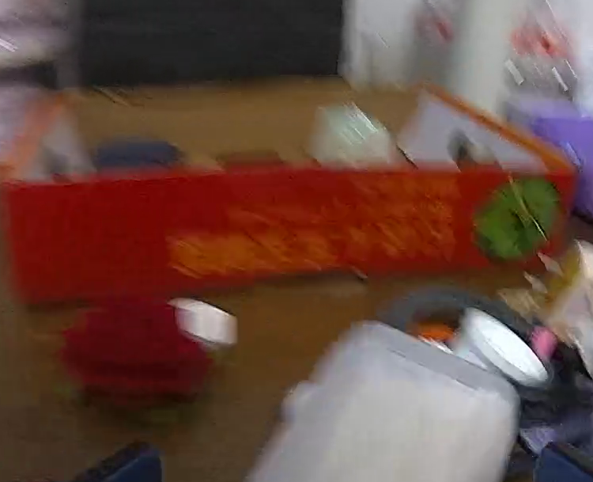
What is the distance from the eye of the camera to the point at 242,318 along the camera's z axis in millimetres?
290

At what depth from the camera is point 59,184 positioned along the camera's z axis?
26.2 centimetres

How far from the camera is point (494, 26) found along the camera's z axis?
522 mm

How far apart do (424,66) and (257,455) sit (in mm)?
524

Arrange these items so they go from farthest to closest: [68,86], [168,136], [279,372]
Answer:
[68,86] → [168,136] → [279,372]

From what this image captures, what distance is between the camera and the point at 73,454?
202 mm

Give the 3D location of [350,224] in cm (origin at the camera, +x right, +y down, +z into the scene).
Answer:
(2.8, -0.9, 30.7)

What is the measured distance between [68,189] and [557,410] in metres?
0.238

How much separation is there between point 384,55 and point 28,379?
474mm

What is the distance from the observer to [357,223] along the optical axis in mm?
309

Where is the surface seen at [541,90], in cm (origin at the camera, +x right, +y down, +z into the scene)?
(28.3, -18.3, 64.1)

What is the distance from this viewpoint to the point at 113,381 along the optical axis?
0.724 ft

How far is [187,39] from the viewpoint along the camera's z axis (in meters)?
0.510

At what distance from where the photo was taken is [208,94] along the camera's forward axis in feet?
1.580

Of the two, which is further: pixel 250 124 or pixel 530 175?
pixel 250 124

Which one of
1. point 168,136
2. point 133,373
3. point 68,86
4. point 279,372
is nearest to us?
point 133,373

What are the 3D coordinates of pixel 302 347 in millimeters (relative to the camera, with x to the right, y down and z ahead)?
(3, 49, 270)

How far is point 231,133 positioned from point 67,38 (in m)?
0.193

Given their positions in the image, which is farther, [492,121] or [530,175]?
[492,121]

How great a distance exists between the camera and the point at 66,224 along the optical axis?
0.891 ft

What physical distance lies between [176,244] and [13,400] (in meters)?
0.110

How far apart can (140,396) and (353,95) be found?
13.94 inches

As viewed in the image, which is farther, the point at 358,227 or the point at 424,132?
the point at 424,132
